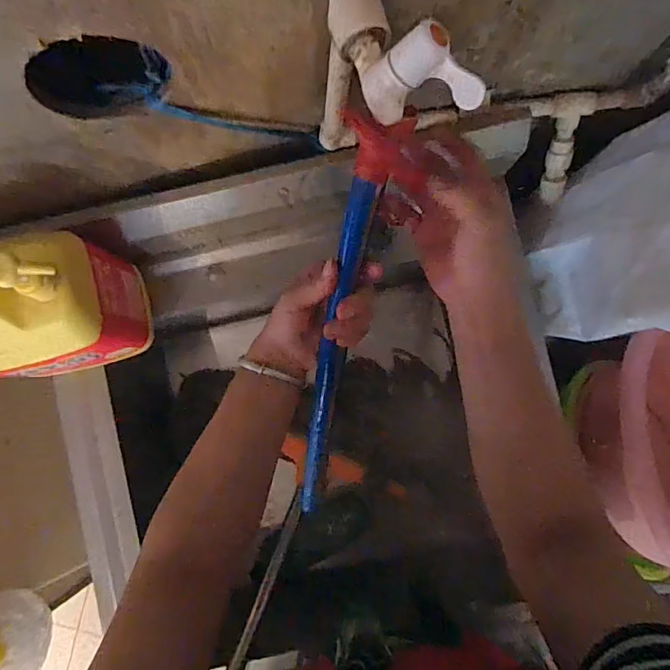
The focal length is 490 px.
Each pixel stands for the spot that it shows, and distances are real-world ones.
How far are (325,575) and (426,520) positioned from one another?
0.682 feet

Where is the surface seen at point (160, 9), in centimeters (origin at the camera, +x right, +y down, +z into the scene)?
(-11.7, -21.8, 32.7)

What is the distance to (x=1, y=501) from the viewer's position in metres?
0.826

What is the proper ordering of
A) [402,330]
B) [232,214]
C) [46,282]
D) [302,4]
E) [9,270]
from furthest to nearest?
1. [402,330]
2. [232,214]
3. [46,282]
4. [9,270]
5. [302,4]

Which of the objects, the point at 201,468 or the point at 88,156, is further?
the point at 88,156

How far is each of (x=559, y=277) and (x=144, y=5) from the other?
57.4 cm

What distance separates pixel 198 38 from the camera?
361 mm

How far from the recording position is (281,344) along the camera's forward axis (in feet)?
1.358

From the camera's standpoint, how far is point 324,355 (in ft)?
1.405

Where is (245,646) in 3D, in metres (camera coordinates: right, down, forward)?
(-0.122, 0.424, 0.663)

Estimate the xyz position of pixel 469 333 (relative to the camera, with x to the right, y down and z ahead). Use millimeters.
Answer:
(107, -1, 386)

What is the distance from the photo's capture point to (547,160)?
2.172 feet

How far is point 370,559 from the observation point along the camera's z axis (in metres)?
0.884

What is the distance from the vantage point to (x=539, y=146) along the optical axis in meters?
0.639

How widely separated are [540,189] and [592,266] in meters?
0.144

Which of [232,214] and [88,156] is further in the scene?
[232,214]

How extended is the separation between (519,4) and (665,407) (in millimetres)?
882

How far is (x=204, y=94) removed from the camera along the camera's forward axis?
1.452 feet

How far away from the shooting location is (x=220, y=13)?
34.3 centimetres

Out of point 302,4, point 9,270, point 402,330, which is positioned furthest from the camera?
point 402,330

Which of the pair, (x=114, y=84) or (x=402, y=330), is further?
(x=402, y=330)

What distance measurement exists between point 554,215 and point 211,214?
0.462 m

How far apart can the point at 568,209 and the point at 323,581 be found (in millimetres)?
734
